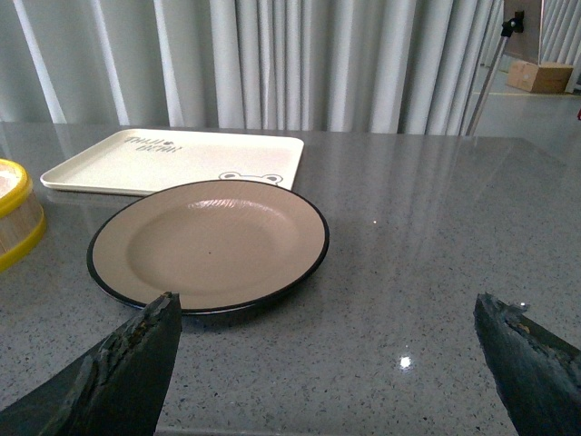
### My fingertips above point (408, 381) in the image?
Yes.

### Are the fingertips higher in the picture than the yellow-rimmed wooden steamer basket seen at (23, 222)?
No.

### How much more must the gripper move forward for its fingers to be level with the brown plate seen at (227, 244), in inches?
9.6 inches.

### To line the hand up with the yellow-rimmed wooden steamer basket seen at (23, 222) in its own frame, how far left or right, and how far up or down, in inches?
Left: 11.7 inches and down: 4.8 inches.

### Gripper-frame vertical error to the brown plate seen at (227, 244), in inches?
Down: 5.6 inches.

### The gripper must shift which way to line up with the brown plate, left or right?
Left.

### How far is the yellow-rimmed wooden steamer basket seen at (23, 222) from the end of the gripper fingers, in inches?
16.1 inches.

